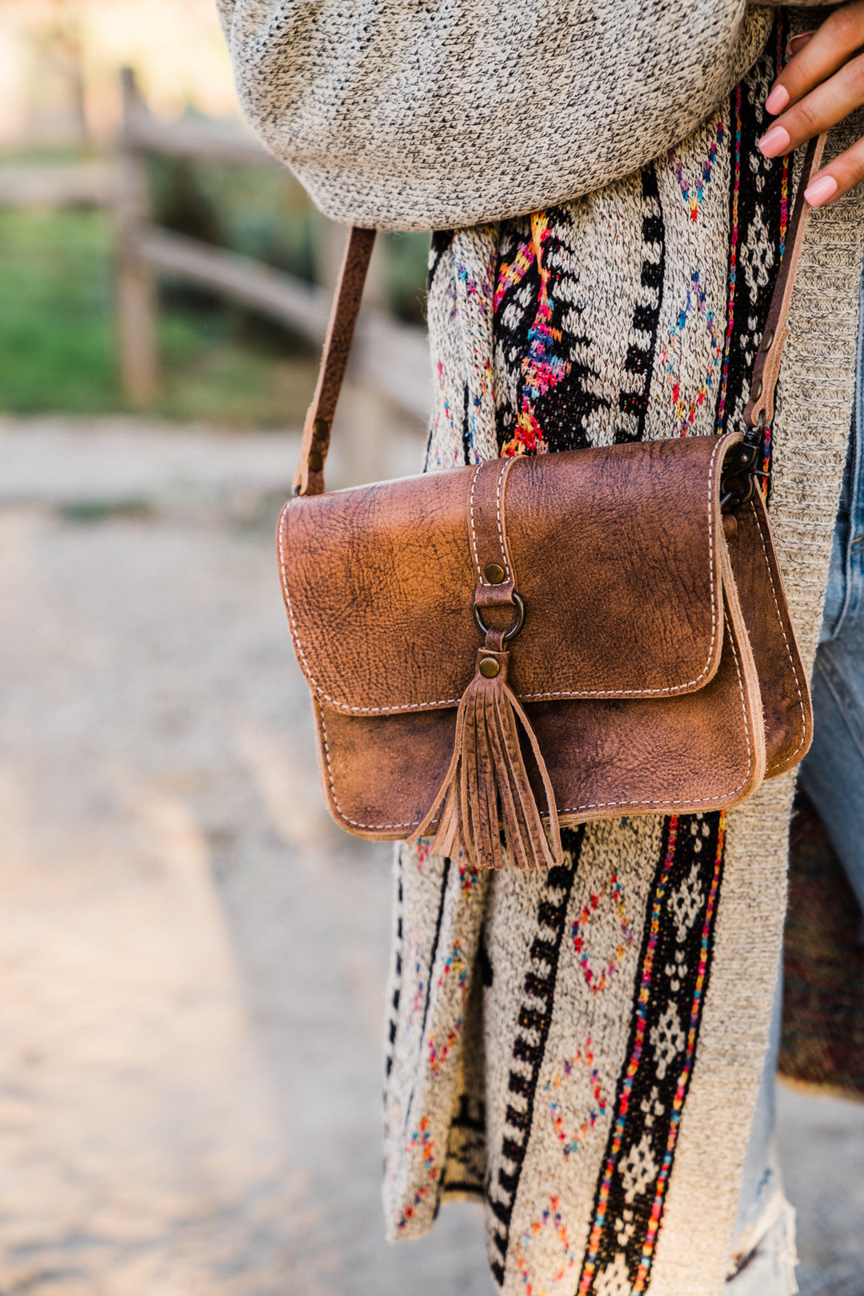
distance from camera to the bag flap located at (566,573)?

roughly 841 mm

What depth would a depth sensor at the camera report for the brown leather crossbody bag located at (543,627)?

roughly 851 mm

Estimate how far from the lens the leather tassel located at (494,781) is.

roughly 848 mm

Quick sanity check: point (546,829) more than 400 mm out from the camera? Answer yes or no.

yes

Along the viewing direction, how far away is point (417,683)?

roughly 885 mm

How far away does point (375,728) sit from the point where this was shot?

roughly 913 mm

From the viewpoint of this shot, is point (546,359) under 400 mm away? Answer yes or no.

no

